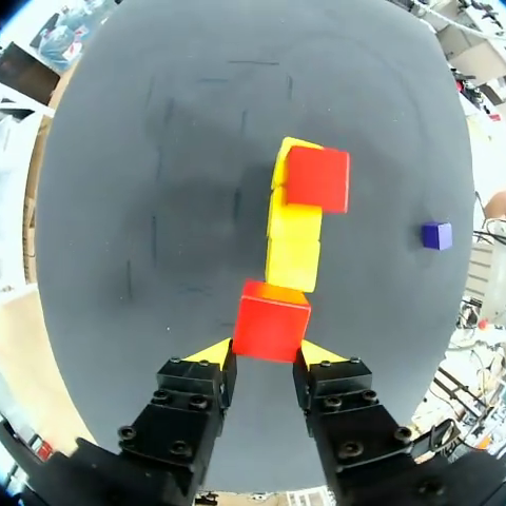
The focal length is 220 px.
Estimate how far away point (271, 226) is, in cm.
13.1
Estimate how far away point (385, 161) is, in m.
0.218
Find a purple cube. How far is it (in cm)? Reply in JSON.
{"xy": [438, 234], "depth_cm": 20.7}
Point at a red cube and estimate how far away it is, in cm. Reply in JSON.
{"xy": [273, 313], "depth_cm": 9.2}
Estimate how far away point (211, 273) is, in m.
0.219
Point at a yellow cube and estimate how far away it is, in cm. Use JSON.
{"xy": [292, 260], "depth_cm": 13.5}
